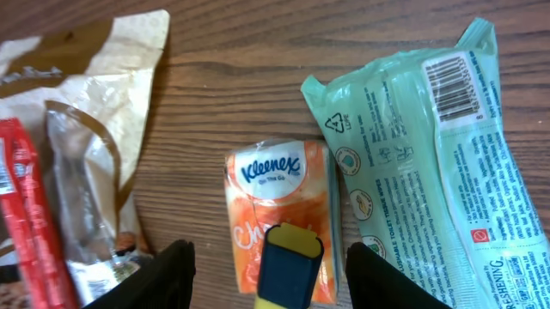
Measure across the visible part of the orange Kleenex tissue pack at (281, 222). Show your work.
Actual span ≈ 5.3 cm
Endpoints: (231, 224), (340, 220)
Span in pixels = √((340 - 231)² + (224 - 220)²) = 109 px
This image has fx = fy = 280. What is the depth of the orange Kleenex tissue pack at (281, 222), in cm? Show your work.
Distance = focal length · actual span / span in pixels = 280 · 5.3 / 109 = 13.6 cm
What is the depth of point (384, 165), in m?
0.116
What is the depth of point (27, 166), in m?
0.157
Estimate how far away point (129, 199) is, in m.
0.188
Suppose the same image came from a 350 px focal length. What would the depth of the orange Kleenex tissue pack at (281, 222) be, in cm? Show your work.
Distance = focal length · actual span / span in pixels = 350 · 5.3 / 109 = 17.0 cm
